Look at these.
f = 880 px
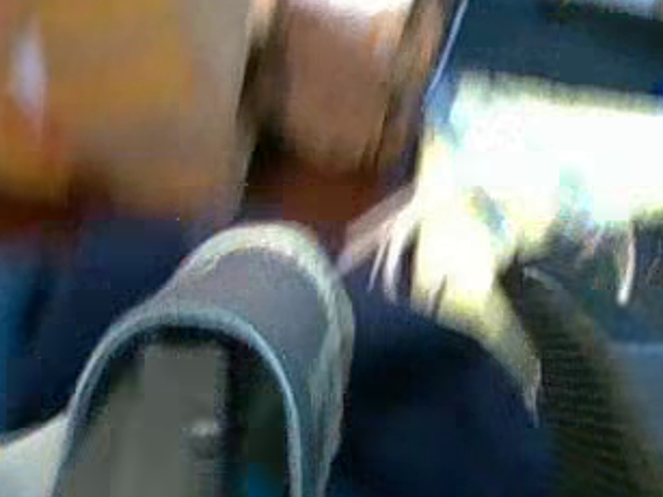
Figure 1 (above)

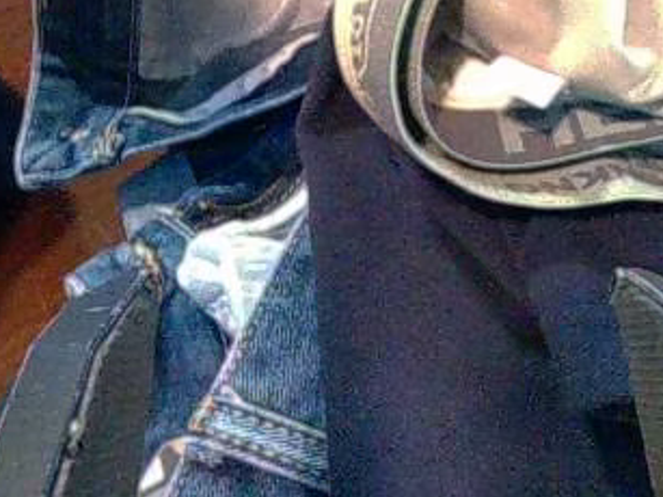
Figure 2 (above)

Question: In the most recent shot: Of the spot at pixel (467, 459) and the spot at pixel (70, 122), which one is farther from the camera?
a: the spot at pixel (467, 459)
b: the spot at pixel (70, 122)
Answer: b

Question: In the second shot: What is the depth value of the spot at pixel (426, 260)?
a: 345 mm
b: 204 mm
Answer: b

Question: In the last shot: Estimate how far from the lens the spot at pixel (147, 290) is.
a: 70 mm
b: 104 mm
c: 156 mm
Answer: b

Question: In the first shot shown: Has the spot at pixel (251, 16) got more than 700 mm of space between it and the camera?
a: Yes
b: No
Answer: b

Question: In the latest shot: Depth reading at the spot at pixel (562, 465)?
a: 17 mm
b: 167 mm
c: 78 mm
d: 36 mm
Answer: b

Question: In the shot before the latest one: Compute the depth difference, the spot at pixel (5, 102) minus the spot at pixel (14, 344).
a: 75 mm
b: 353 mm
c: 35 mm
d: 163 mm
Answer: d

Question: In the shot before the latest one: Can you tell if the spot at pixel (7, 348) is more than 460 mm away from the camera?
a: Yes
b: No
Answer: b

